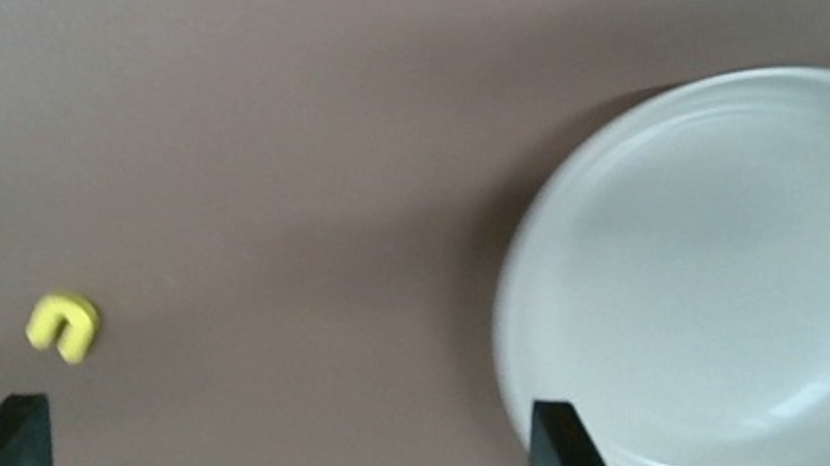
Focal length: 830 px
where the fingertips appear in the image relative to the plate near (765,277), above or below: below
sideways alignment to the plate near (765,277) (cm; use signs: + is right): 18
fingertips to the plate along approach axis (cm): 17
